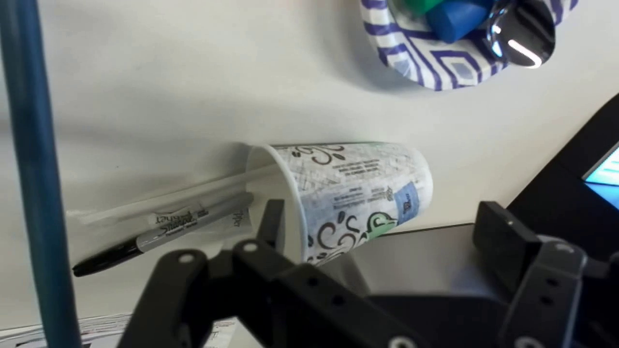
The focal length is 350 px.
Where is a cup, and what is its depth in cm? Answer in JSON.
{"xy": [353, 187], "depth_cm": 21.5}
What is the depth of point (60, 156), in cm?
20.0
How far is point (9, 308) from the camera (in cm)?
26.2
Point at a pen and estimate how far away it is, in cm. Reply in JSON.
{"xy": [155, 237], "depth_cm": 25.0}
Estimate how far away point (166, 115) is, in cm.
20.7
